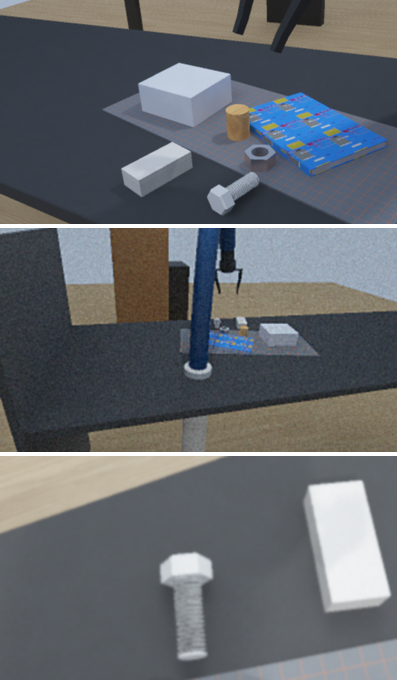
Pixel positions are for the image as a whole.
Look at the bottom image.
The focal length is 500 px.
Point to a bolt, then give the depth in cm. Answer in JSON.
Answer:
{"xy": [188, 600], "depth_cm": 35.1}

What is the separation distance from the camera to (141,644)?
0.37 meters

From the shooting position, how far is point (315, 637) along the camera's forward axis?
0.36m

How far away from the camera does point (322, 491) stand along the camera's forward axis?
1.209ft

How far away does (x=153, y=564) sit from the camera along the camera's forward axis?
15.19 inches

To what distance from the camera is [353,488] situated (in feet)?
1.21

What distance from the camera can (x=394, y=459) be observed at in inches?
15.99

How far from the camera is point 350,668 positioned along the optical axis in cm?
35.1

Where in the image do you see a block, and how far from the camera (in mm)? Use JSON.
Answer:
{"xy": [344, 547], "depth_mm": 354}
